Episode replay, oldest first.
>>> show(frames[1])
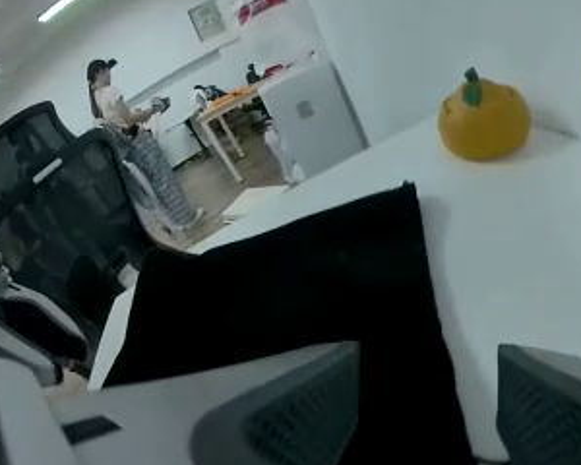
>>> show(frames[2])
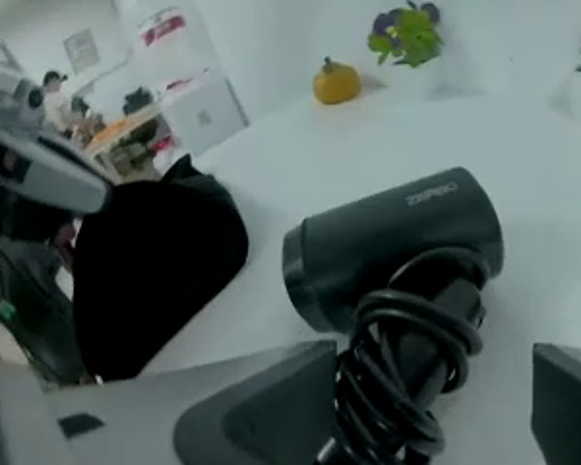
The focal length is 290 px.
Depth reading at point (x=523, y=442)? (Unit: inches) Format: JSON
{"estimate_in": 3.7}
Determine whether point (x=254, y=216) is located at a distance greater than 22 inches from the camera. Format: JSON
{"estimate": false}
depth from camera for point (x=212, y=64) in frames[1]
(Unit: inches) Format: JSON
{"estimate_in": 185.2}
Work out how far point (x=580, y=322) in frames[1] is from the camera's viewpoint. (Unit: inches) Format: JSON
{"estimate_in": 4.0}
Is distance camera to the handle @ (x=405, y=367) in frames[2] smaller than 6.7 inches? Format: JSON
{"estimate": true}
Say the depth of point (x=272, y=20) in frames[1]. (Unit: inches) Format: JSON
{"estimate_in": 38.6}
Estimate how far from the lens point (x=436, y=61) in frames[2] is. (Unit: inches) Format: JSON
{"estimate_in": 14.4}
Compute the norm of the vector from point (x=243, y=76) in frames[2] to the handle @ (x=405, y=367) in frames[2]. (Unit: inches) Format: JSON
{"estimate_in": 50.6}
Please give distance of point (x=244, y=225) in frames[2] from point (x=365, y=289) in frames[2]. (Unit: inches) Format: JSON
{"estimate_in": 8.4}
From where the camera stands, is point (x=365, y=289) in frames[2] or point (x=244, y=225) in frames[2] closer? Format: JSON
{"estimate": "point (x=365, y=289) in frames[2]"}
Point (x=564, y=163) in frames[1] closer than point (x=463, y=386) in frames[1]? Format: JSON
{"estimate": false}
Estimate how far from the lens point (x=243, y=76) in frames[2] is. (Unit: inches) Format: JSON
{"estimate_in": 45.9}
